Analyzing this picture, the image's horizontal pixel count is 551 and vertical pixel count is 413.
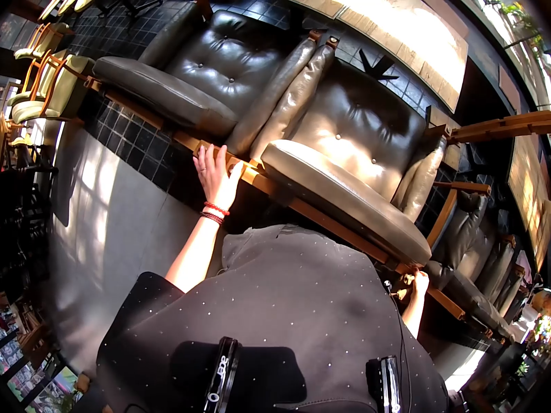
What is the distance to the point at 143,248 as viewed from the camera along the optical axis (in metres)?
1.38

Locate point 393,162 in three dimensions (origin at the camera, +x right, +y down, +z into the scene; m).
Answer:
(0.557, -0.206, 0.874)

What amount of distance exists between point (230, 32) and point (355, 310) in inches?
47.56

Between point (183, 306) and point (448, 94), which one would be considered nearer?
point (183, 306)

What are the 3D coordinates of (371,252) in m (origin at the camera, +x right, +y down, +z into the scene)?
(0.264, 0.127, 0.532)

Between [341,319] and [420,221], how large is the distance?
5.242 ft

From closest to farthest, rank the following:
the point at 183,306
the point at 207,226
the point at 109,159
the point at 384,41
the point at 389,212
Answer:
the point at 183,306 → the point at 207,226 → the point at 389,212 → the point at 384,41 → the point at 109,159

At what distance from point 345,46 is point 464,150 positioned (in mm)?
1356

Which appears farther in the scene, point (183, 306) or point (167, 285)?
point (167, 285)

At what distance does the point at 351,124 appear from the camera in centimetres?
84.0

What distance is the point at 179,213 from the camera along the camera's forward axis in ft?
4.41

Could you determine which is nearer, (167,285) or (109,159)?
(167,285)

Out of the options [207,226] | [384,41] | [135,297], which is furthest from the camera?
[384,41]

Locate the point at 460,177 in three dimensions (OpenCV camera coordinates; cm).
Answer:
(163.1, -24.2, 131.9)

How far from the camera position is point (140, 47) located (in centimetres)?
119.9

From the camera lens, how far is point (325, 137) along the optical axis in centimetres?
84.3

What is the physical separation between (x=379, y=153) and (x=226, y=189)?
0.74 metres

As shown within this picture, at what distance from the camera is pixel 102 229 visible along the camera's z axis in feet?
4.30

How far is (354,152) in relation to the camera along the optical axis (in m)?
0.85

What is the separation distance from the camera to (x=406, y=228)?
1.577ft

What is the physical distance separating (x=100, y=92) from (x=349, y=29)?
1.66m

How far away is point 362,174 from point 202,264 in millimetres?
752

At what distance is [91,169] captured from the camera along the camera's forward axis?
1236mm
